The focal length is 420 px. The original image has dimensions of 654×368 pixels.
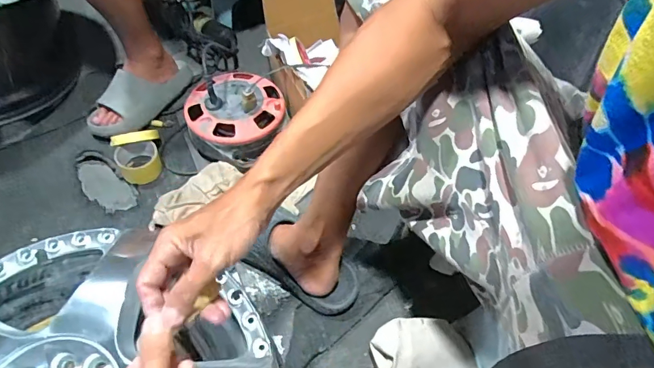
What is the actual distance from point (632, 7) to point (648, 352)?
0.185 m

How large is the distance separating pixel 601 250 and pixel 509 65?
0.187 meters

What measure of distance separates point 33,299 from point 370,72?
20.74 inches

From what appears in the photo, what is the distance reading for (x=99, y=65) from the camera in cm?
100.5

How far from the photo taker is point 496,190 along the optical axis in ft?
1.187

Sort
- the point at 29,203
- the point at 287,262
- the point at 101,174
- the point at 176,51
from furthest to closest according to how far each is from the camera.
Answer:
the point at 176,51
the point at 101,174
the point at 29,203
the point at 287,262

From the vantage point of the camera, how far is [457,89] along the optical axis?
432mm

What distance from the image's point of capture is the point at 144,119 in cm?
92.9

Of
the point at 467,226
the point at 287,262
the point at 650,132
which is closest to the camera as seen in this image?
the point at 650,132

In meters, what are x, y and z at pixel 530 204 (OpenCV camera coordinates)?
(0.150, 0.015, 0.325)

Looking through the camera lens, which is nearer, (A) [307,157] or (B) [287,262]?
(A) [307,157]

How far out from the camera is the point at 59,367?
445mm

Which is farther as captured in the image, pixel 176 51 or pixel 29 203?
pixel 176 51

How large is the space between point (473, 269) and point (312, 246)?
28.0cm

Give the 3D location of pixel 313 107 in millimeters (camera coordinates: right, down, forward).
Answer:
(-13, -68, 382)

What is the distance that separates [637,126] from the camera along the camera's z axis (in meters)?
0.248

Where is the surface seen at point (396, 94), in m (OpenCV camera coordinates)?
(0.063, -0.082, 0.397)

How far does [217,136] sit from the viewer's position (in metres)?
0.834

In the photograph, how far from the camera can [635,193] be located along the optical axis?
246 millimetres

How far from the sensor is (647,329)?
0.240 metres

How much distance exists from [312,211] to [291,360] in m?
0.232

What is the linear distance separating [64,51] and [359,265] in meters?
0.784

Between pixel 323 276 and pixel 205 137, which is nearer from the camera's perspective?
pixel 323 276
